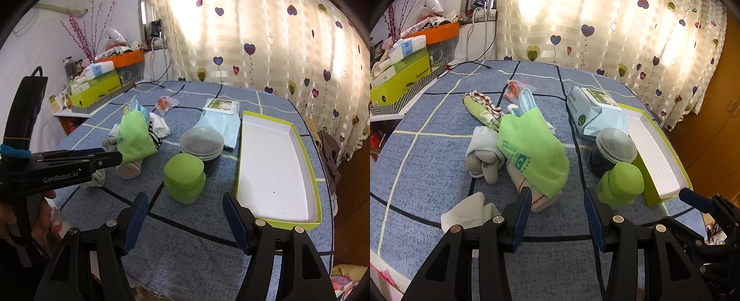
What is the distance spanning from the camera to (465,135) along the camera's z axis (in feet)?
0.76

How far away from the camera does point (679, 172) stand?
26.7 centimetres

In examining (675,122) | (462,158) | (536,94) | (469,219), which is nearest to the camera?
(469,219)

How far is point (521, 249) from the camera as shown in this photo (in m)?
0.14

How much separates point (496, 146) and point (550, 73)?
16.56 inches

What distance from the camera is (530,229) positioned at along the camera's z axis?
16.1 centimetres

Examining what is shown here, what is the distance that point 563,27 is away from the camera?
1.564 feet

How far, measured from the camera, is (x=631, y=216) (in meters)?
0.20

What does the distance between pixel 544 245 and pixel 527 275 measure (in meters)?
0.04

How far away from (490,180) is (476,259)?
0.335ft

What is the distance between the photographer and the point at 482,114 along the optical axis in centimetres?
22.0

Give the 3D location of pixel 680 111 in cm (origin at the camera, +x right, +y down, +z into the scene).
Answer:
(86.6, -27.0, 72.5)

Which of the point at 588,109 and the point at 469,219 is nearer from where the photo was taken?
the point at 469,219

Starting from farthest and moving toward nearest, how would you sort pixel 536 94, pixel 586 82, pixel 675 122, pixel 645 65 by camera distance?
pixel 675 122 → pixel 645 65 → pixel 586 82 → pixel 536 94

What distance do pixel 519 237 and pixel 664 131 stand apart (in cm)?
127.6

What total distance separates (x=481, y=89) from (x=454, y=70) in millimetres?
246

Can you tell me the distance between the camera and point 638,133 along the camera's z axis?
35.7 cm

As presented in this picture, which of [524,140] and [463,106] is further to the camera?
[463,106]

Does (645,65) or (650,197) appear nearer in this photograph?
(650,197)

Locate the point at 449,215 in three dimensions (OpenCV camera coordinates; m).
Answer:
(-0.111, 0.068, 0.116)

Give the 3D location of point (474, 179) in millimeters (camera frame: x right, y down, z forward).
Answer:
(-115, 41, 185)

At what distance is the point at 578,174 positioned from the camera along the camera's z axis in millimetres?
231

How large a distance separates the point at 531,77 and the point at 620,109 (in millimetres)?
315
